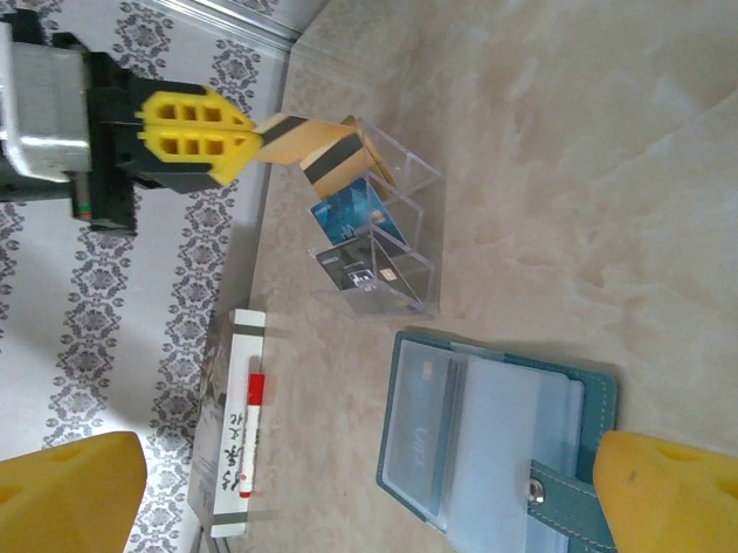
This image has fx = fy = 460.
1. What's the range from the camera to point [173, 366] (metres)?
0.706 metres
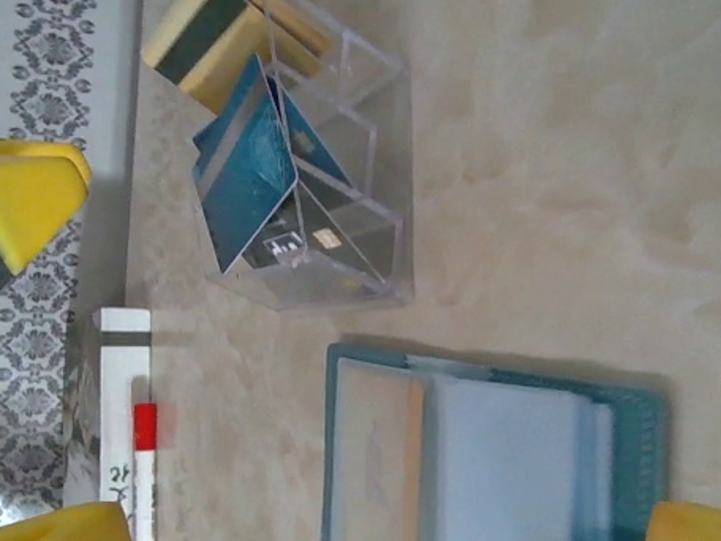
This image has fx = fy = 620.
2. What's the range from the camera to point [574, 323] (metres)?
0.176 metres
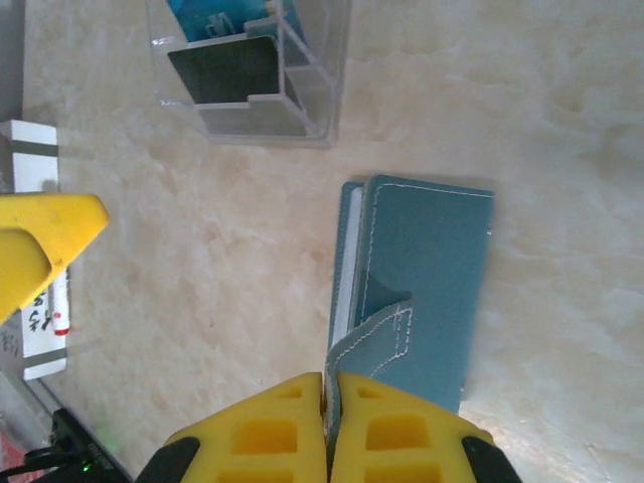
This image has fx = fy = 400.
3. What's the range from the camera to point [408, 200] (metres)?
0.142 metres
